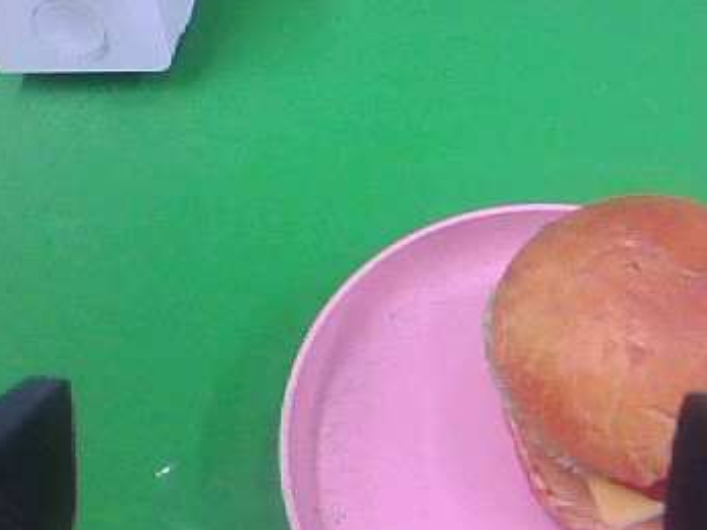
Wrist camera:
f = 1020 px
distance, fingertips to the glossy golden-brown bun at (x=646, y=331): 201 millimeters
